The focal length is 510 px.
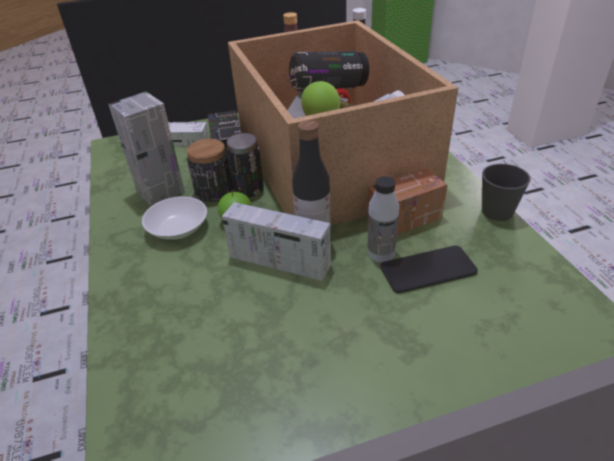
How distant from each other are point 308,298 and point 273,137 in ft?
0.962

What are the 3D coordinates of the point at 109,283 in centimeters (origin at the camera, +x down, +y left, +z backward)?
(8.7, 32.7, -83.6)

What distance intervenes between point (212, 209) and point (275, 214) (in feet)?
0.714

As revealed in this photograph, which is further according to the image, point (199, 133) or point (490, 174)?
point (199, 133)

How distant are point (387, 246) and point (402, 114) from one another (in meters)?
0.218

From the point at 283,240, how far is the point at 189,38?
2.900 feet

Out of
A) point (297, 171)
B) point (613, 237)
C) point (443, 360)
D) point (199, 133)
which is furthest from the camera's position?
point (613, 237)

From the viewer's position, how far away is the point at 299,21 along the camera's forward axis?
4.875 ft

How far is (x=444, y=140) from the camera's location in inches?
35.51

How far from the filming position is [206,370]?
695 millimetres

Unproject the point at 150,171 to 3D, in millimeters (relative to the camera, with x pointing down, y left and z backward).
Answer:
(-111, 297, -956)

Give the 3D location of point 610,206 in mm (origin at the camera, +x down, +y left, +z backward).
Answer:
(-98, -1232, -2052)

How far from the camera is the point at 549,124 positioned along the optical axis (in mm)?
2369

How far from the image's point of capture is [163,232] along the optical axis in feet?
3.041

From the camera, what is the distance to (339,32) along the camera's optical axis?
112.5 cm

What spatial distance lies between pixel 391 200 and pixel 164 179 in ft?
1.512

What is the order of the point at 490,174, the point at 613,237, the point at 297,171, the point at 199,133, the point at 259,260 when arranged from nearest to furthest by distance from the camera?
the point at 297,171 < the point at 259,260 < the point at 490,174 < the point at 199,133 < the point at 613,237

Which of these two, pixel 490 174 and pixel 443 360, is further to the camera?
pixel 490 174

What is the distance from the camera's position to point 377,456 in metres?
0.358

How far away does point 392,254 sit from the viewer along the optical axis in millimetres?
844

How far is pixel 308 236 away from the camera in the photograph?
767 mm

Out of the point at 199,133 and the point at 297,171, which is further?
the point at 199,133

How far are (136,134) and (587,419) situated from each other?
79.2cm
